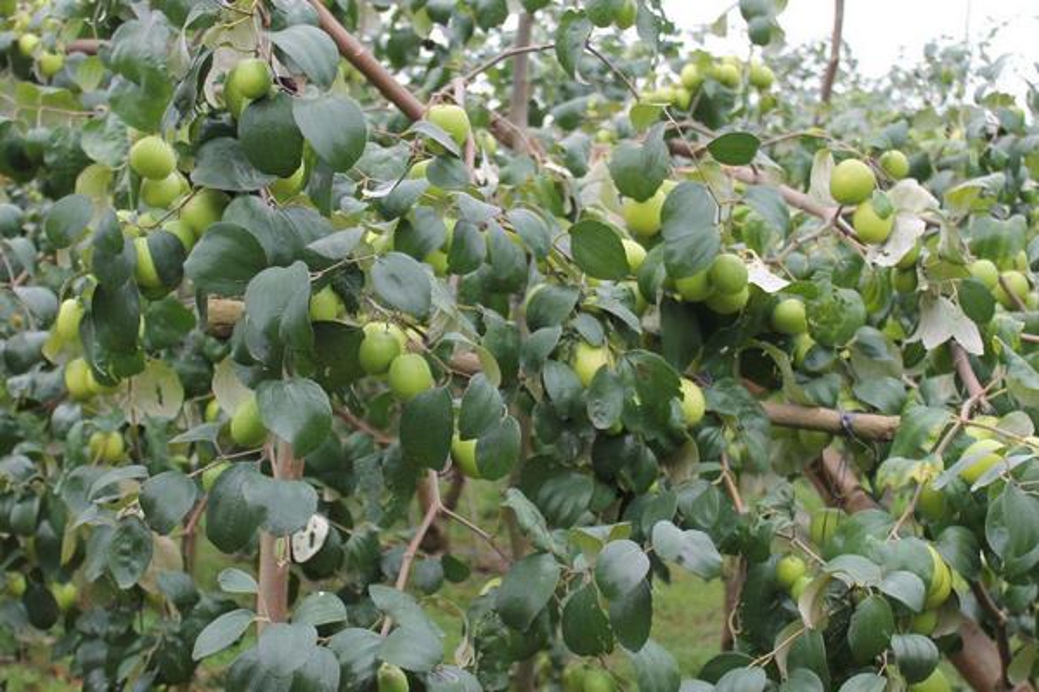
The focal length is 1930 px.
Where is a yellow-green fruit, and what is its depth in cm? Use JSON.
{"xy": [937, 582], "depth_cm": 139.8}
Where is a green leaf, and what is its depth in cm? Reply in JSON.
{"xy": [690, 230], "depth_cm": 138.4}
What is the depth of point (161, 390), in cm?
154.2
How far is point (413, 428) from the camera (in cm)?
123.9
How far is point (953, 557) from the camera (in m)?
1.423
